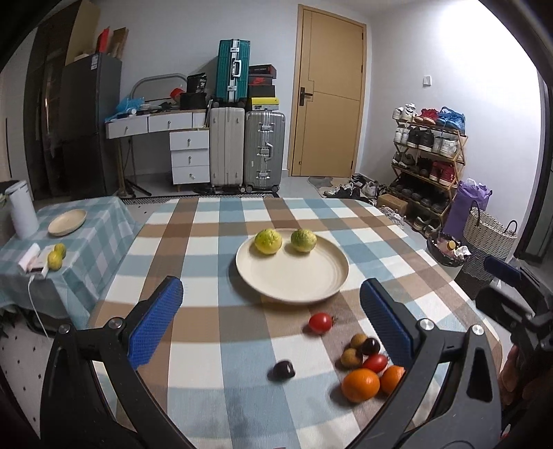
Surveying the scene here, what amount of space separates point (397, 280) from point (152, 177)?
237.0 centimetres

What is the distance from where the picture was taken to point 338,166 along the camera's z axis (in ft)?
8.51

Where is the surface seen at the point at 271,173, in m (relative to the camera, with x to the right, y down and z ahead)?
(-0.001, -0.383, 1.894)

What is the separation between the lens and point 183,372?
0.18m

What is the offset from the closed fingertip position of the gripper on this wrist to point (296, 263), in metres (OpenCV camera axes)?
(0.048, 0.053, 0.260)

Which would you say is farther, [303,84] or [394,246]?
[303,84]

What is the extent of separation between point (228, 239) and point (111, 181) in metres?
1.93

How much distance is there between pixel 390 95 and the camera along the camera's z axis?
1.83m

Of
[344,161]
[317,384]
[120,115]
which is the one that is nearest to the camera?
[317,384]

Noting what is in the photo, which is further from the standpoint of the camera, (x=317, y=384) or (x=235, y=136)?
(x=235, y=136)

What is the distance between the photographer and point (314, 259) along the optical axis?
1.312ft

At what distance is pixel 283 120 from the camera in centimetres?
169.9

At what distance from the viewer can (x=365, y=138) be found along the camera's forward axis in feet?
7.97

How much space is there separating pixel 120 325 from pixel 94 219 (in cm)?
85.9

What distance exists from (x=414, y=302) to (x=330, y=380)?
0.711ft

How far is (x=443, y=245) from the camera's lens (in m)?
0.71

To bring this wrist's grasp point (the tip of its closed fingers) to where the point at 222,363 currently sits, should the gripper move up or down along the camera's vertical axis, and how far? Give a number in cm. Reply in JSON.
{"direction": "down", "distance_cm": 14.3}

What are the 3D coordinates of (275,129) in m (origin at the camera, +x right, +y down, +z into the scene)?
(0.038, -0.739, 1.719)

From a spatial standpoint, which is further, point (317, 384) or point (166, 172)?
point (166, 172)

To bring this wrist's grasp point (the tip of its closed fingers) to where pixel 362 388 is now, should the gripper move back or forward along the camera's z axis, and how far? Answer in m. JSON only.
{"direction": "forward", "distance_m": 0.019}

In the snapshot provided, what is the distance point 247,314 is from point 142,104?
7.092 feet

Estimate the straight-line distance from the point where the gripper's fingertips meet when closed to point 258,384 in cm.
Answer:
16.6

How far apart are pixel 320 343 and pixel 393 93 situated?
2.52 metres

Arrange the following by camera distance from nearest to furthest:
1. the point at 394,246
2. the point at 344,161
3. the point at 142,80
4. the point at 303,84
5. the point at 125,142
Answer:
the point at 394,246 → the point at 142,80 → the point at 125,142 → the point at 303,84 → the point at 344,161

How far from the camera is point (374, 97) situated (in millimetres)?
2103

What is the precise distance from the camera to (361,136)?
7.973ft

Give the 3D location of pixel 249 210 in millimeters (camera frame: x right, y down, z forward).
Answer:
(-60, -16, 587)
